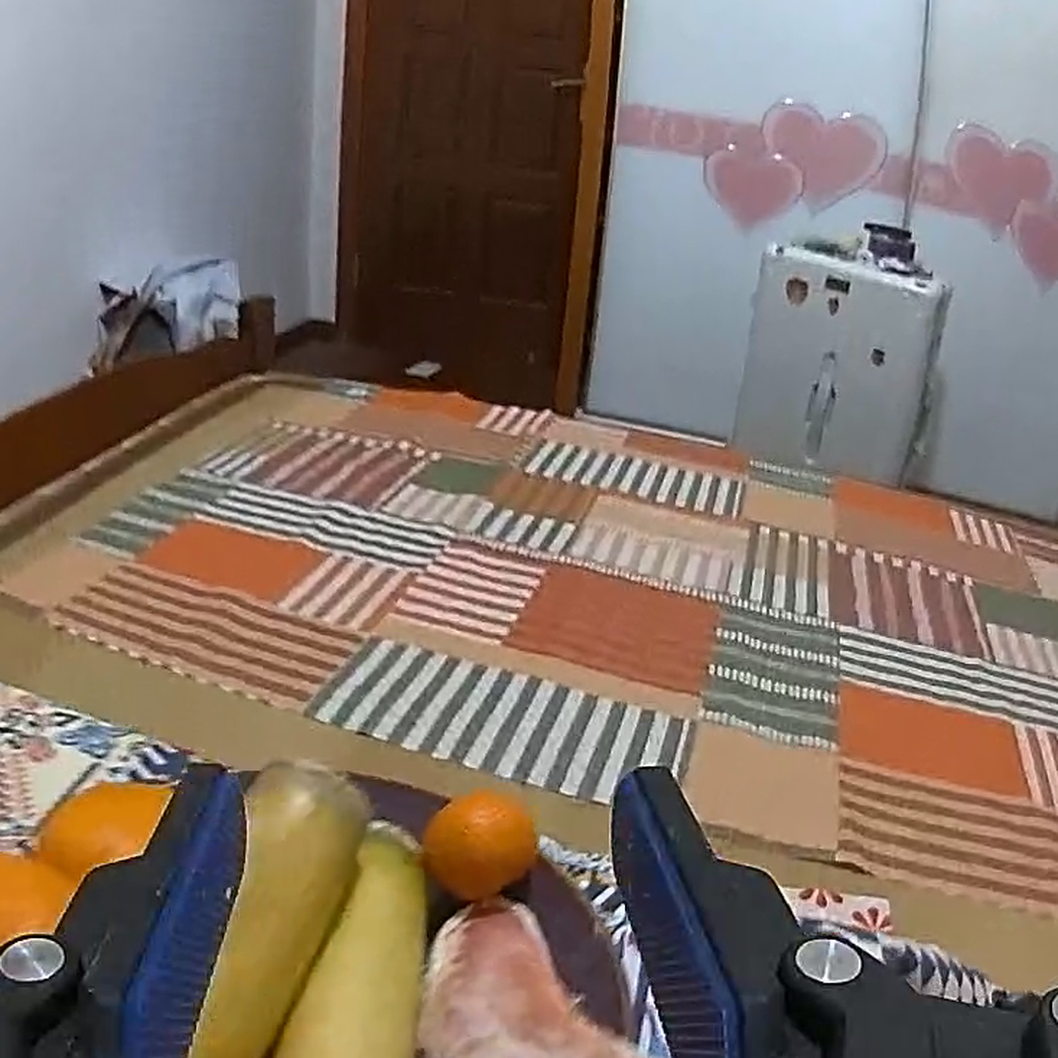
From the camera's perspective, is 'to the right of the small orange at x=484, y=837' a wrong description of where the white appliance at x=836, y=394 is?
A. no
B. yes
A.
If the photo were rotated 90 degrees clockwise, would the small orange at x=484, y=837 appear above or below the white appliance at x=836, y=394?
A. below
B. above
B.
